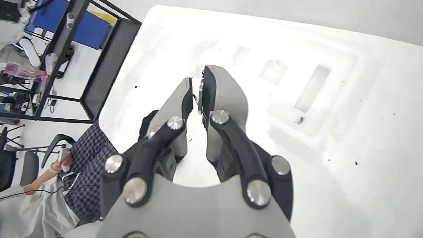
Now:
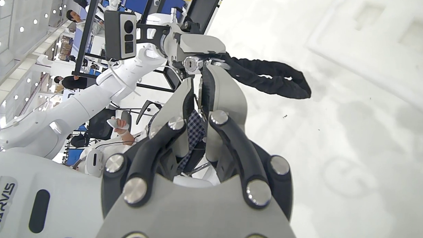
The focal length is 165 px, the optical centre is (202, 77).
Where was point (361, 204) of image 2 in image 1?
hidden
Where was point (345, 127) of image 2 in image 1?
hidden
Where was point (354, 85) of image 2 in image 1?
hidden
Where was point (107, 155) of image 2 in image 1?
[2, 212]
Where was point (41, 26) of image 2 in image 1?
out of view
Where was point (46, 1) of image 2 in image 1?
out of view
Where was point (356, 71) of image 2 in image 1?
hidden
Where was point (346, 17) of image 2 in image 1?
[226, 56]
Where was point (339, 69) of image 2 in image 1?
hidden
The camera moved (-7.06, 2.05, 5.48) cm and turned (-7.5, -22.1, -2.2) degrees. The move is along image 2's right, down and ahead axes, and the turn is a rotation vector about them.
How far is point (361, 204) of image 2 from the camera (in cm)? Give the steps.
Same point in image 1: hidden, so can't triangulate
Estimated depth ≈ 26.2 cm
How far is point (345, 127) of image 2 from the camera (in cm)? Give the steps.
Same point in image 1: hidden, so can't triangulate
Estimated depth ≈ 30.9 cm
